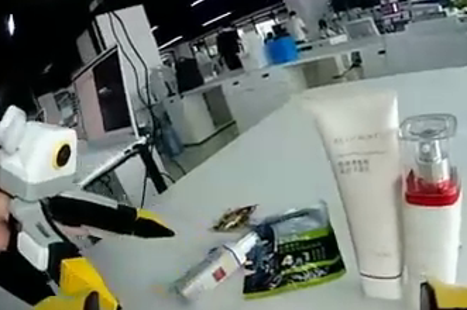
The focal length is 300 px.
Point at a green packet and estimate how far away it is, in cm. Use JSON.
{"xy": [296, 255], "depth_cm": 33.2}
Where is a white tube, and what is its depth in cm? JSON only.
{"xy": [356, 124], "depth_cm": 18.6}
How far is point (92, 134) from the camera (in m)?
0.795
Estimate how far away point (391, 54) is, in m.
1.125
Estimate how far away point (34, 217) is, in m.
0.187
